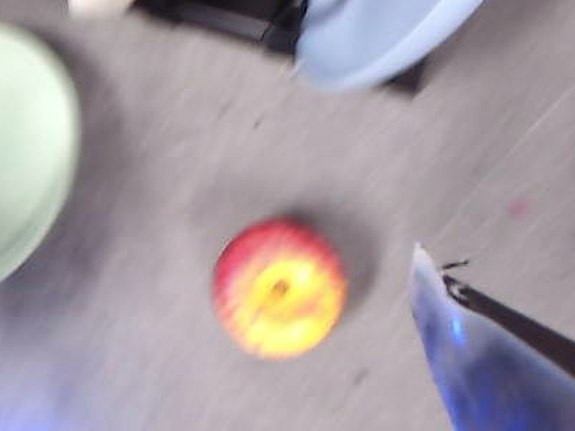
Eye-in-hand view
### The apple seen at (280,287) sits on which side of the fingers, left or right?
Right

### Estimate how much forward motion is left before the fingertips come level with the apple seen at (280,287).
16.7 cm

